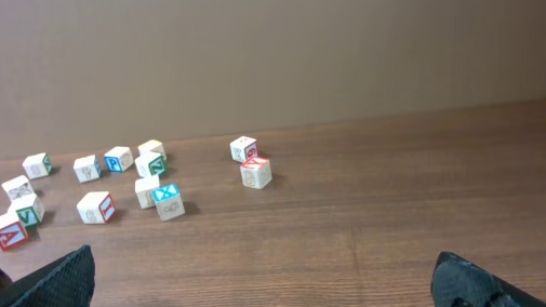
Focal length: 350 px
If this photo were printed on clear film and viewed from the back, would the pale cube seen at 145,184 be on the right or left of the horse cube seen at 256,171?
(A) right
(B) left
(A) right
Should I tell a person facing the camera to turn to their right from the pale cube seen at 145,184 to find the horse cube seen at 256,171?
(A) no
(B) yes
(A) no
